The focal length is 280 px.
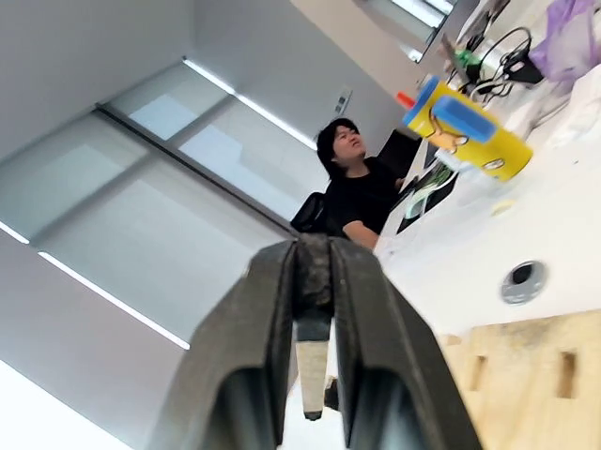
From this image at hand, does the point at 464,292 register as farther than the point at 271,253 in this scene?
Yes

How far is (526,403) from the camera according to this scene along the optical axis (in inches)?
8.41

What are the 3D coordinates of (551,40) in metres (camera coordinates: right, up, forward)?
(0.385, 0.310, 0.434)

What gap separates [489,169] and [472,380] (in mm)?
362

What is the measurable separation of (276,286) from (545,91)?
2.354ft

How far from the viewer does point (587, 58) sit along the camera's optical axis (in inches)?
16.20

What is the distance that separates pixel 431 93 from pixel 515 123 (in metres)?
0.20

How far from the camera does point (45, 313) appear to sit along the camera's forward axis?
1.46 meters

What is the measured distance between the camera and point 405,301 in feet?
0.23

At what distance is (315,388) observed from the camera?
128 mm

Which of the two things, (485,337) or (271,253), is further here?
(485,337)

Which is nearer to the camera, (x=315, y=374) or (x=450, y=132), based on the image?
(x=315, y=374)

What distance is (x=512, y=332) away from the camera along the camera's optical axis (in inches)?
10.35

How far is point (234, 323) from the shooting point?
62 mm

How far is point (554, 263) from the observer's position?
0.29m

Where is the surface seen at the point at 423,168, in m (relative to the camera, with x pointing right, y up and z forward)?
(0.422, 0.250, 1.015)

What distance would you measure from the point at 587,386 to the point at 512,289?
15.3 centimetres

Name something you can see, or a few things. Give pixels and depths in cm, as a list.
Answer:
- leg [314, 354]: 10.1 cm
